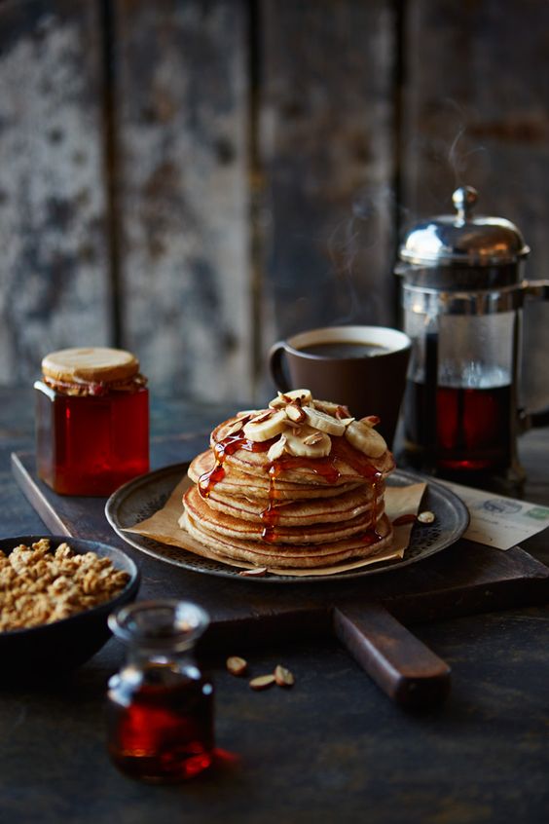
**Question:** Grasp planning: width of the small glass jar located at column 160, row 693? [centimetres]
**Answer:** 5.3

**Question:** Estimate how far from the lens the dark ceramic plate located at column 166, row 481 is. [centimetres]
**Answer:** 120.3

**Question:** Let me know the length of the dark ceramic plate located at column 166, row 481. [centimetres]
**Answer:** 24.1

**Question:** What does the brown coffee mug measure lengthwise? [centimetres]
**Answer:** 10.2

